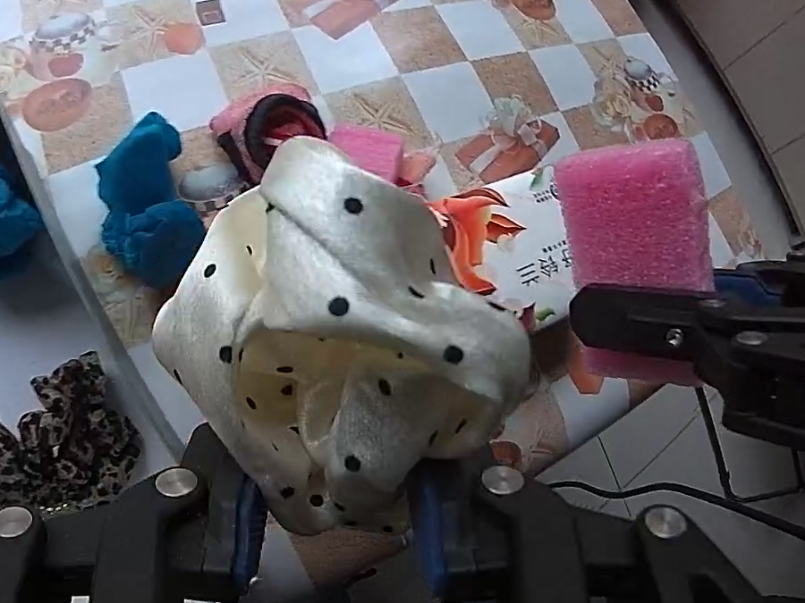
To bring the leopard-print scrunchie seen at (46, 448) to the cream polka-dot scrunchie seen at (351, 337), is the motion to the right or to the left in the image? Right
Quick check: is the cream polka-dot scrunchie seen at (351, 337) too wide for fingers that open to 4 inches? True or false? False
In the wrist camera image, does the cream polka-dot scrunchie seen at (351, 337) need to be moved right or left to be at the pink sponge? Right
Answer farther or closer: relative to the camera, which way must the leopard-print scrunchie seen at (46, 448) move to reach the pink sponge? Closer
